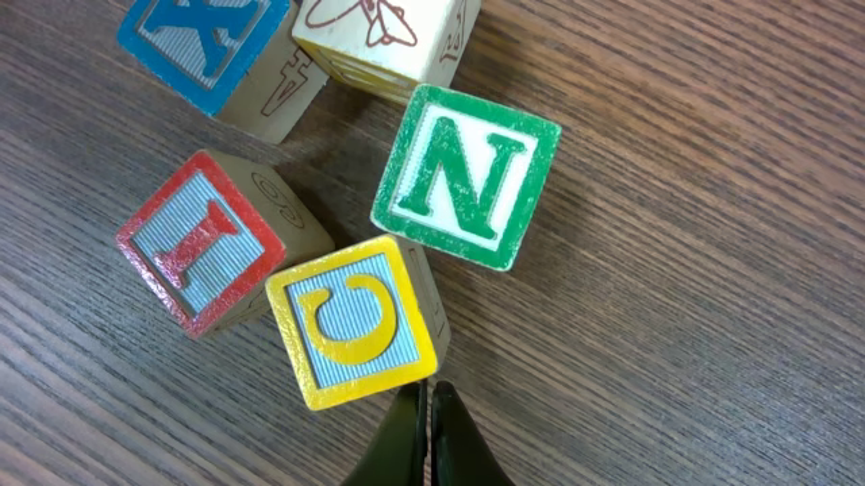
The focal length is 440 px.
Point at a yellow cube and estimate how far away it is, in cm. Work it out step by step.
Location: (356, 301)
Edge pixels: (337, 251), (386, 388)
Size in pixels = √((386 - 337)² + (388 - 251)²) = 145 px
Physical size ≈ 2.9 cm
Depth = focal length × physical size / size in pixels = 440 × 2.9 / 145 = 8.8 cm
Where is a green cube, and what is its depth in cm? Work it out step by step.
Location: (466, 170)
Edge pixels: (440, 248), (490, 103)
Size in pixels = √((490 - 440)² + (248 - 103)²) = 153 px
Physical size ≈ 2.9 cm
Depth = focal length × physical size / size in pixels = 440 × 2.9 / 153 = 8.3 cm
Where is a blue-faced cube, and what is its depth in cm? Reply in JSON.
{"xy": [218, 47], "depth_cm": 8.9}
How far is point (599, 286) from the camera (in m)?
0.110
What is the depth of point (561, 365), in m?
0.112
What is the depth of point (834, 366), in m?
0.104
